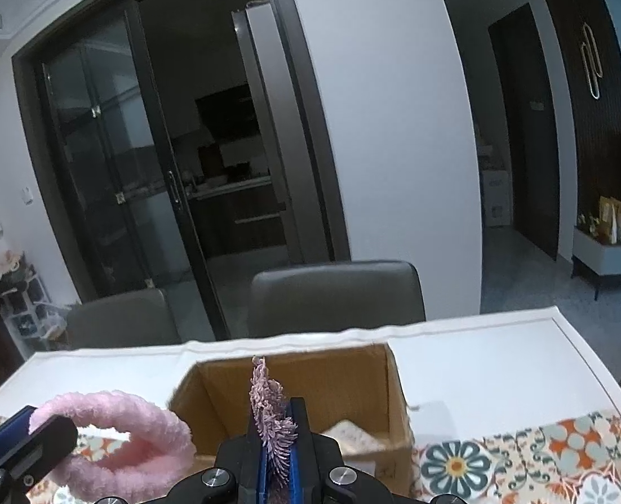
Prompt: Which sits further from the lens, the spot at (143,260) or the spot at (333,427)?
Response: the spot at (143,260)

Prompt: Estimate the camera's range to the spot at (23,155). Use m.
Response: ~1.44 meters

Prompt: How much distance separates the camera from the spot at (364,273) in m?
Response: ~0.69 meters

Prompt: For this image, determine the depth of the spot at (239,204). Use m.
Response: ~3.45 meters

Prompt: Of the spot at (2,354) and the spot at (399,411), which has the smaller depth?
Response: the spot at (399,411)

Prompt: I'm wondering how far the spot at (399,411) is from the spot at (2,354). Use m.
Response: ~2.40 meters

